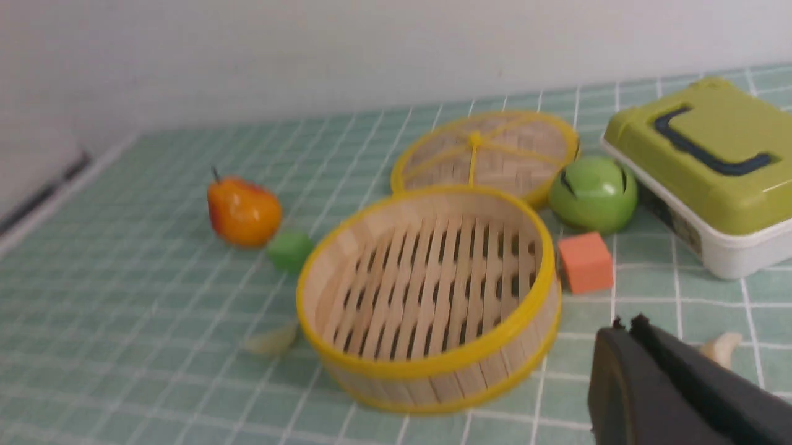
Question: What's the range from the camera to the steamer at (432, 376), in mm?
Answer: 400 mm

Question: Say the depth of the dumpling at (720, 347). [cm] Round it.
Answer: 39 cm

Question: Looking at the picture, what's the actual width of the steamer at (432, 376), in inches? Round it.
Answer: 8 in

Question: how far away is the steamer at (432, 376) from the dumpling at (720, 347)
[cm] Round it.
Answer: 20 cm

